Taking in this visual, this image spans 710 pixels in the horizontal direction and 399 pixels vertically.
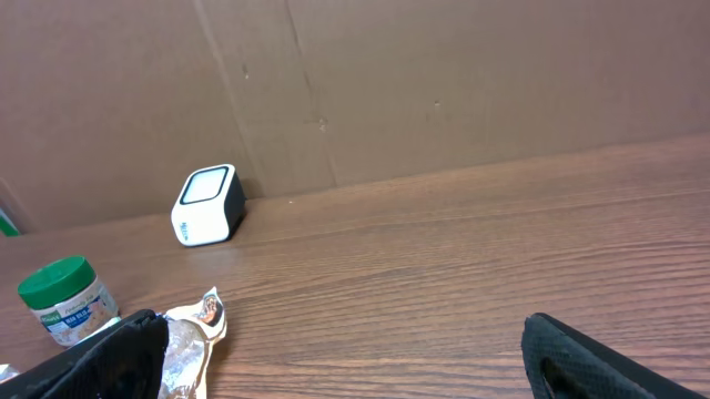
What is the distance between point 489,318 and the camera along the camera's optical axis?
1.025 feet

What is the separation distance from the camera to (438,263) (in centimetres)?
39.7

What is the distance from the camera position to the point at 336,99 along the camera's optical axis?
586mm

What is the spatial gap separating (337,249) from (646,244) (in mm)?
328

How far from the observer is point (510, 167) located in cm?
56.2

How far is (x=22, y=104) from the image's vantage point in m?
0.693

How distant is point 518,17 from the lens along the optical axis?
0.493 metres

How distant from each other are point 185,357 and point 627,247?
1.408ft

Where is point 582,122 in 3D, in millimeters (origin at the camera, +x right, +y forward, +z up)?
(350, 540, 114)

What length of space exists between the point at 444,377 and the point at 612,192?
33.3cm

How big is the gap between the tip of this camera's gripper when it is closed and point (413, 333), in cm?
24.5

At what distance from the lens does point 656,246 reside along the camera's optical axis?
1.118ft

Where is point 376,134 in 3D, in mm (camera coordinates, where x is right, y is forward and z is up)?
(42, 601, 106)

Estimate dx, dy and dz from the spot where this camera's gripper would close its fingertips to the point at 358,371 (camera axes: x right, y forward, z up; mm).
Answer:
(6, 201, -109)

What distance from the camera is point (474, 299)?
1.103 ft

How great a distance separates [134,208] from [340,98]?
0.515 metres

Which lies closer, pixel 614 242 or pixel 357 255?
pixel 614 242

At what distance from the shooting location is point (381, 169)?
0.628m

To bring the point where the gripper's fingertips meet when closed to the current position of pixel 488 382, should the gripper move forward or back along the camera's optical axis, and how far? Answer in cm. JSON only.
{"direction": "forward", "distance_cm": 16.7}

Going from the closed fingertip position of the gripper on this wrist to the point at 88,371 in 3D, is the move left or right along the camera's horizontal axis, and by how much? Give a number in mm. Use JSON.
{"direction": "left", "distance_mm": 48}

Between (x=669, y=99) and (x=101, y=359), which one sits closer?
(x=101, y=359)

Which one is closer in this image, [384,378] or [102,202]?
[384,378]

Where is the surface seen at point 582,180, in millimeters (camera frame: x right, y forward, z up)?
(312, 481, 24)

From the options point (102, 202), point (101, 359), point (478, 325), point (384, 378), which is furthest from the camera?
point (102, 202)

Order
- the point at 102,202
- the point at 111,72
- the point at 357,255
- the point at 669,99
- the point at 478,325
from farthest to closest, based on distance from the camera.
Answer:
the point at 102,202 > the point at 111,72 > the point at 669,99 > the point at 357,255 > the point at 478,325

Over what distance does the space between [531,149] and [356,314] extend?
40.3 centimetres

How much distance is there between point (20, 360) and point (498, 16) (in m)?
0.739
